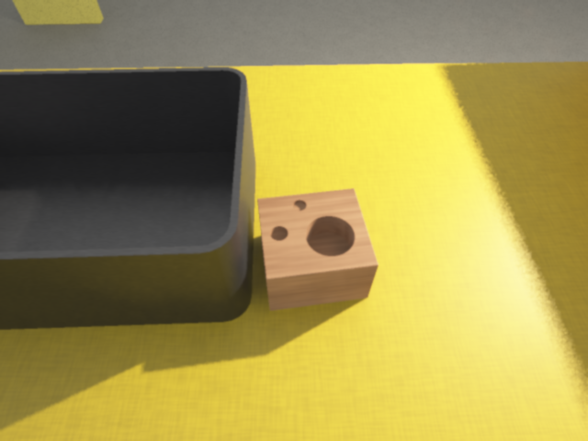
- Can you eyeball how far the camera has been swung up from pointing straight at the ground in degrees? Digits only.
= 37
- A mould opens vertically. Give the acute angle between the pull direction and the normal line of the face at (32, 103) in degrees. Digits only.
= 90
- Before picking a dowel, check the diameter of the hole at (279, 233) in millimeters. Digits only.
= 17
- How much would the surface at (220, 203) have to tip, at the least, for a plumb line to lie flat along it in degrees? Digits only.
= 90
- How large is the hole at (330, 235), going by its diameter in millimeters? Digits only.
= 45
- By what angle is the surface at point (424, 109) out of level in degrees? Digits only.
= 0
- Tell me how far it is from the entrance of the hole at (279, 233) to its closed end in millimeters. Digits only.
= 8
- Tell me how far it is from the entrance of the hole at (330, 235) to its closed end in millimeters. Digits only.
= 27
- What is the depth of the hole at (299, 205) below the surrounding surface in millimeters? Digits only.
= 4
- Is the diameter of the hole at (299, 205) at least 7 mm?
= Yep
